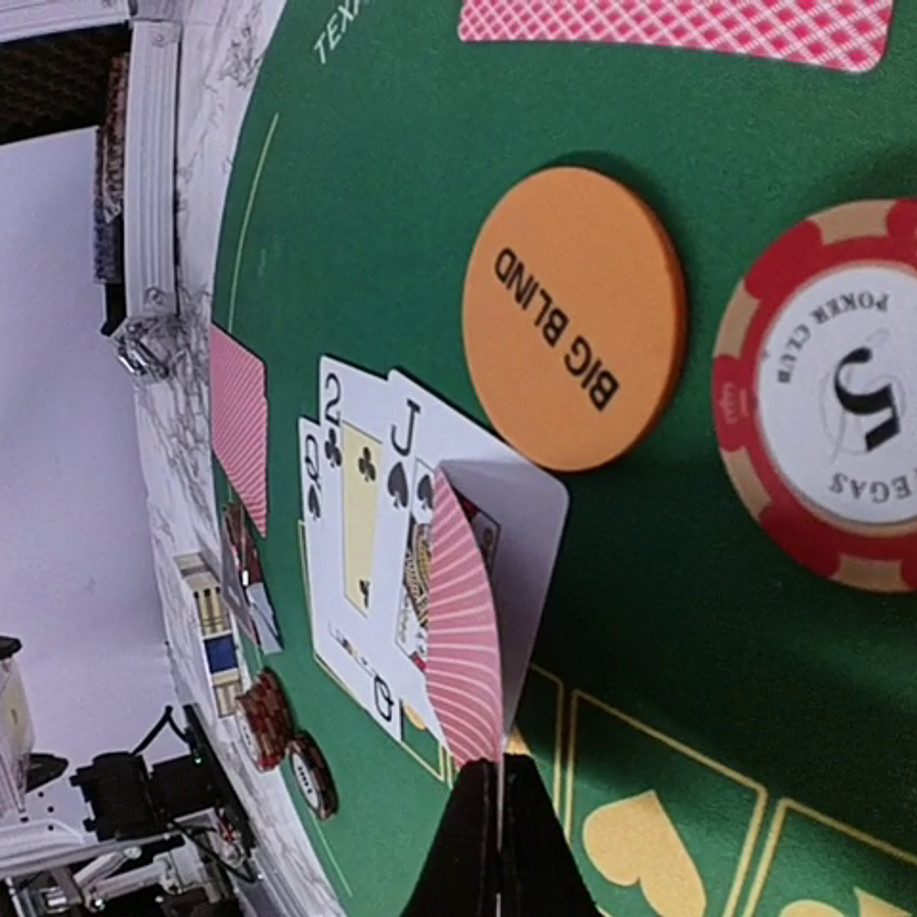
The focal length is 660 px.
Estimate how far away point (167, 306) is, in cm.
37.0
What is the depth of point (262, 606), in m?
0.276
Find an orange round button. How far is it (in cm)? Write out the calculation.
Position in the image: (572, 285)
Endpoints: (574, 169), (574, 469)
Size in the image = 469 − 169 = 300 px
Physical size ≈ 4.7 cm
Distance from the camera = focal length × physical size ÷ size in the image = 660 × 4.7 ÷ 300 = 10.3 cm
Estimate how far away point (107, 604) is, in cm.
69.5
